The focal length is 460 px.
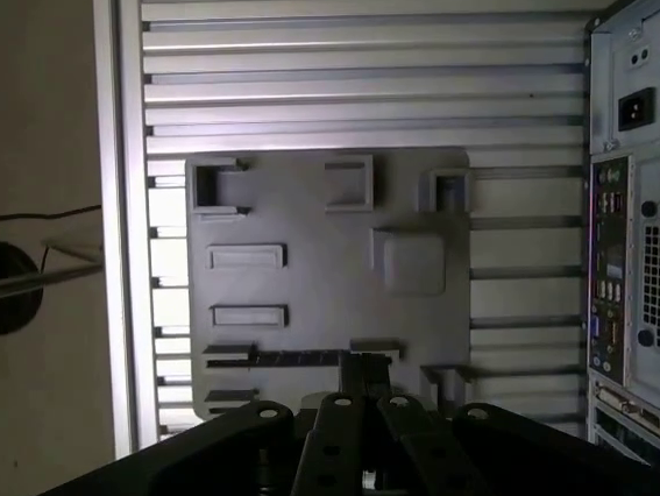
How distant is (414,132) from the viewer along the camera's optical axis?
1.165 feet

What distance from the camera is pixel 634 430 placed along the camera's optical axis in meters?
0.304

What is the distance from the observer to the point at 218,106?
0.353 meters

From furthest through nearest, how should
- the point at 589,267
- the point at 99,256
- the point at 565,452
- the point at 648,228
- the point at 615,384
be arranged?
1. the point at 99,256
2. the point at 589,267
3. the point at 615,384
4. the point at 648,228
5. the point at 565,452

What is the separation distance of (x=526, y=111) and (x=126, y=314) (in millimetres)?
352

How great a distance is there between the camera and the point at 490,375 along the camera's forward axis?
368mm

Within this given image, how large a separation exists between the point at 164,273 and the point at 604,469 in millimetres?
329

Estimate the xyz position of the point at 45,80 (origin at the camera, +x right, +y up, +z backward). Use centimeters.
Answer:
(-70.2, 41.2, -111.6)

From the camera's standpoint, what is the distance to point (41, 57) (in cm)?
111.3

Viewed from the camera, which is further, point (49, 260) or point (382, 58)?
point (49, 260)

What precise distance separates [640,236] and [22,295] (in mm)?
1287

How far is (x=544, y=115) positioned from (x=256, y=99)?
0.223m

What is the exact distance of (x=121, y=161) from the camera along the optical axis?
0.359 meters

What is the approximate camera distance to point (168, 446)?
0.098m

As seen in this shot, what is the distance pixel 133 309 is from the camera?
36.3 cm

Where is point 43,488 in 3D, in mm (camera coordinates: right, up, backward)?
(-743, -623, -1174)

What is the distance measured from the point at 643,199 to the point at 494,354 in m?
0.154

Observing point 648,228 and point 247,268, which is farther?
point 247,268

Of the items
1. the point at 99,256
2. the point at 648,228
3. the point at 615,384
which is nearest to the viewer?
the point at 648,228

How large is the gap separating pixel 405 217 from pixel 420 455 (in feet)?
0.892

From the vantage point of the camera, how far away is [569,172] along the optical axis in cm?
35.8

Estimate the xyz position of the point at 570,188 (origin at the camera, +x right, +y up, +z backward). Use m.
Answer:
(0.188, 0.047, -0.359)
